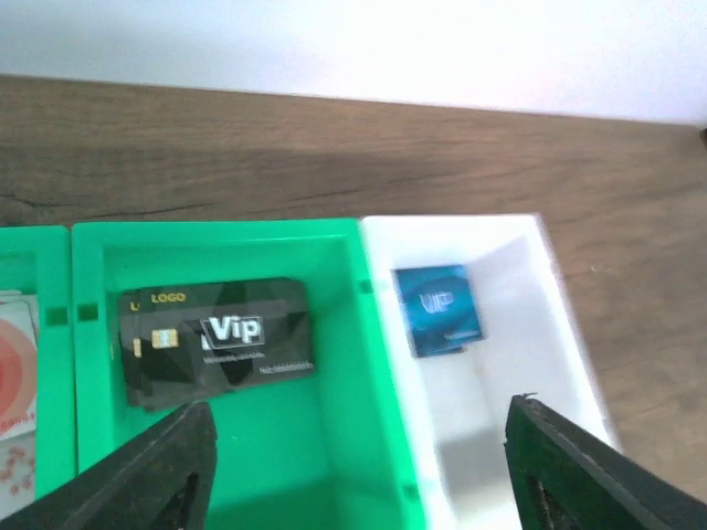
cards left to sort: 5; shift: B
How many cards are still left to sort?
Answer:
There are 5 cards left to sort.
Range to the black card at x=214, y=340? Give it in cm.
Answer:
22.0 centimeters
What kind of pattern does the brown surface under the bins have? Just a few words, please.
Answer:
Dark wood grain
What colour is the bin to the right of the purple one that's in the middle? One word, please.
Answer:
White (the middle bin is green, not purple)
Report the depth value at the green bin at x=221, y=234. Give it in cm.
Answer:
18.3 centimeters
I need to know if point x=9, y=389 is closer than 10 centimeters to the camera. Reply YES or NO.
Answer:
NO
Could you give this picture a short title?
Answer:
Cards sorted into plastic bins
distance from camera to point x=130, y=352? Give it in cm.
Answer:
20.4 centimeters
